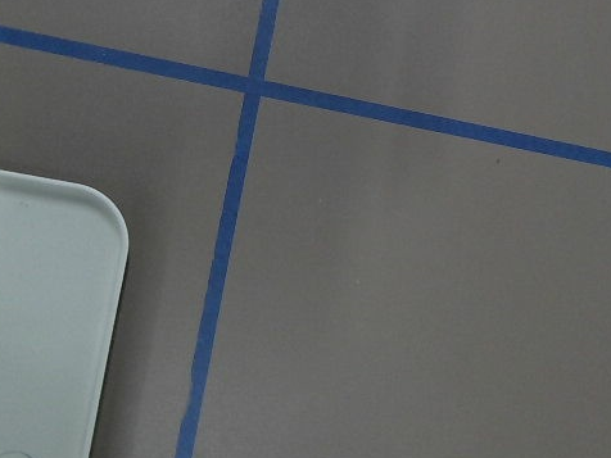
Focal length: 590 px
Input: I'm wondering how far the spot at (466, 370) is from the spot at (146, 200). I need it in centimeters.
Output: 22.8
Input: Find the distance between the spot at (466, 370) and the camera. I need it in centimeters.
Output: 38.8
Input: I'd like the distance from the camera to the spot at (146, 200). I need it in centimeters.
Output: 35.8
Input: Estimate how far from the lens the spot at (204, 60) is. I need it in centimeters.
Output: 36.1
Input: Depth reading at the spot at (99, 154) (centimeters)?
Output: 35.3
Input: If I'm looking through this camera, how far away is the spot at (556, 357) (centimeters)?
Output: 39.5
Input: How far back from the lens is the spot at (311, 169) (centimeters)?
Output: 37.1
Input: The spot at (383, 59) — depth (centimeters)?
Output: 37.6
